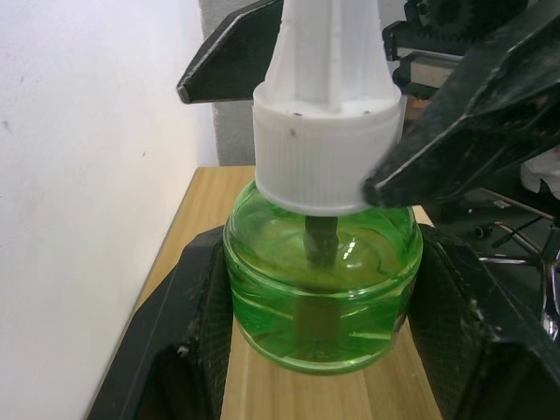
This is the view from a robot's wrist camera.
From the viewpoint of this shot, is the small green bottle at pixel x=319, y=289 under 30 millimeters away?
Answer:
Nope
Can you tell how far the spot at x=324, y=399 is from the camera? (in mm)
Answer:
Approx. 252 millimeters
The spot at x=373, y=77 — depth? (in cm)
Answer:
Approx. 5.6 centimeters
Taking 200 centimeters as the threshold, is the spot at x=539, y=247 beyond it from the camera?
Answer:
Nope
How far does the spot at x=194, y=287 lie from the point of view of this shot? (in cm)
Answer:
Approx. 6.6 centimeters
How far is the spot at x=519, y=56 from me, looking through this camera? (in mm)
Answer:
Approx. 61 millimeters
